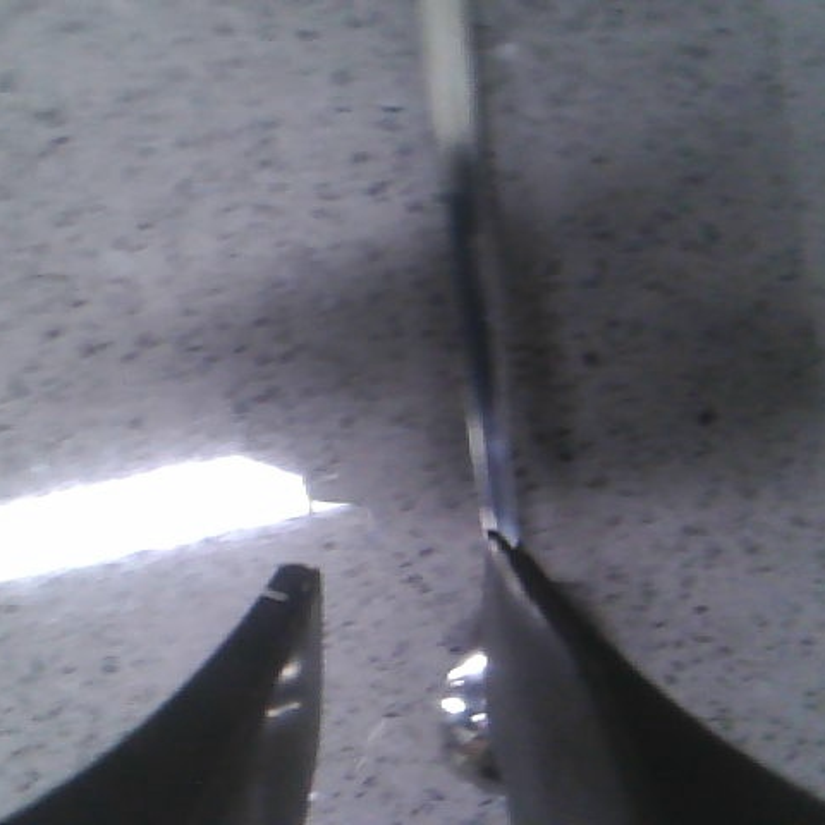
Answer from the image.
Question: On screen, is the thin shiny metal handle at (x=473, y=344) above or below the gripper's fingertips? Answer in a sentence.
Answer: The thin shiny metal handle at (x=473, y=344) appears above the gripper's fingertips in the image.

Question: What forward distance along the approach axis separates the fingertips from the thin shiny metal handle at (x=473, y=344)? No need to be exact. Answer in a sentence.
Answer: Only counting the approach direction, the thin shiny metal handle at (x=473, y=344) is forward of the fingertip plane by 3 in.

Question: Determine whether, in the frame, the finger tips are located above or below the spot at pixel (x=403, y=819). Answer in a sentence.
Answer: The finger tips appear above the spot at pixel (x=403, y=819) in the frame.

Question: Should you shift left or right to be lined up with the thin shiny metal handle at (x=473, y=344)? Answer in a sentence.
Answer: Aligning the TCP with the thin shiny metal handle at (x=473, y=344) requires a shift to the right.

